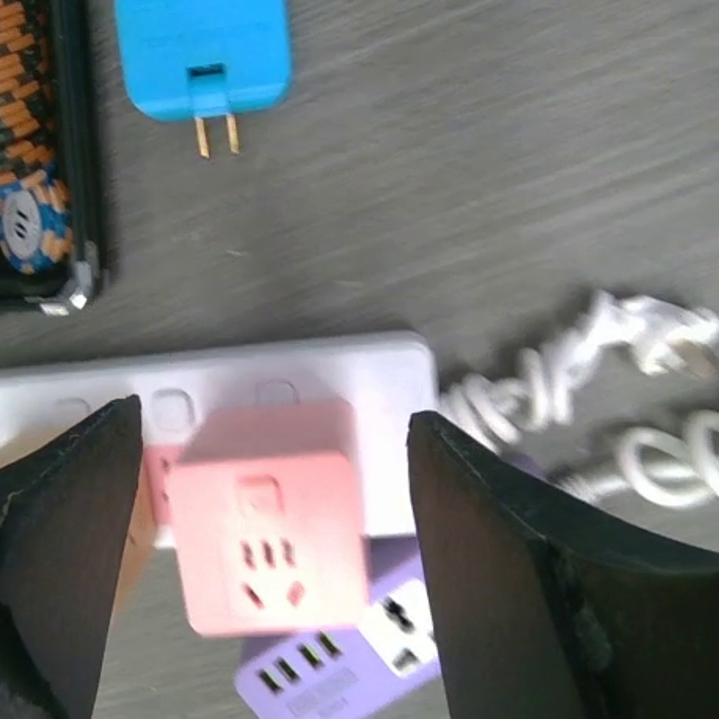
Query: What's the approach distance from the fingertips to the blue plug at x=201, y=13? Answer in centimeters. No need to be exact.
Result: Around 18 centimetres forward.
Query: What lateral offset do the fingertips have to make up to be aligned with the blue plug at x=201, y=13? Answer in centimeters. No need to be exact.
Result: 3 centimetres to the left to line up with the blue plug at x=201, y=13.
Query: Find: distance between gripper tips and the purple power strip at x=317, y=675. Answer in centimeters. No need to be exact.
Result: Distance is 18 centimetres.
